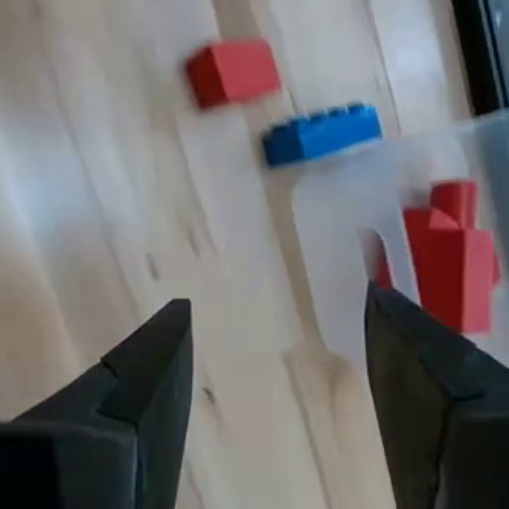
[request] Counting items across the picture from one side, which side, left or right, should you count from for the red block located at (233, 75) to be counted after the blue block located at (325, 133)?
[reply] Right.
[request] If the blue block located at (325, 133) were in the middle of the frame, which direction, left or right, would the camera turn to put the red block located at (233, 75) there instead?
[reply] Left.
